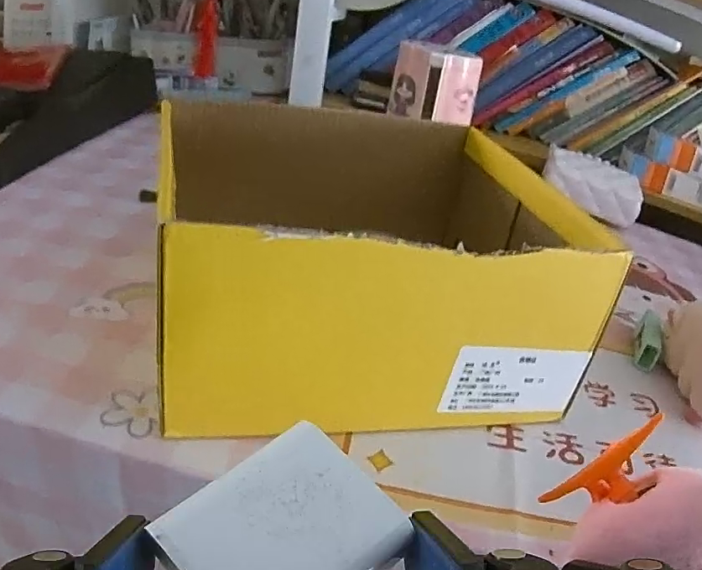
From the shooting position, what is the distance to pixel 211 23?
744 millimetres

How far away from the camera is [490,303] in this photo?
29.6cm

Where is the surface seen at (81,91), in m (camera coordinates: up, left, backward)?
(0.248, 0.321, -0.697)

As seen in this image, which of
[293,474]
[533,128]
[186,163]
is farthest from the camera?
[533,128]

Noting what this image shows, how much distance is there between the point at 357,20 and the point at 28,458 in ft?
2.358

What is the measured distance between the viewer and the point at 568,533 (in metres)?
0.285

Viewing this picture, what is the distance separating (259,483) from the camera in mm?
137

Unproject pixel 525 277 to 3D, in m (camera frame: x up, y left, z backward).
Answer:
(0.005, -0.083, -0.293)

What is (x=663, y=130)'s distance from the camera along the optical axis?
78.0cm

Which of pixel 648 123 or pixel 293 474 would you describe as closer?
pixel 293 474

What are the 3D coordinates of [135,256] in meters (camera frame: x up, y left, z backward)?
(0.023, 0.158, -0.444)

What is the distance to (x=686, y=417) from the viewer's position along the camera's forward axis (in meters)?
0.396

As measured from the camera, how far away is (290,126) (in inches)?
17.35

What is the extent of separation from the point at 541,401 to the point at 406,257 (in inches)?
5.44

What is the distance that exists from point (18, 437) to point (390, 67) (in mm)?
693

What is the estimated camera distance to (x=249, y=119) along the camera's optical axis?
0.430m

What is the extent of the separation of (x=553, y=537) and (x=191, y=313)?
7.99 inches

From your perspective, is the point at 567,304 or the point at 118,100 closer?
the point at 567,304

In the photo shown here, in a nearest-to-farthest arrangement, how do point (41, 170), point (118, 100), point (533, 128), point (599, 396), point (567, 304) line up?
1. point (567, 304)
2. point (599, 396)
3. point (41, 170)
4. point (118, 100)
5. point (533, 128)

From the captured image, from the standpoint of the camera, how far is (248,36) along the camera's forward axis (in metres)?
0.916

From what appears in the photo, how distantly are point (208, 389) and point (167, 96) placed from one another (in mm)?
684

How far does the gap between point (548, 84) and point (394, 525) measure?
2.573 ft

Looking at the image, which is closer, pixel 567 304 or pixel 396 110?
pixel 567 304
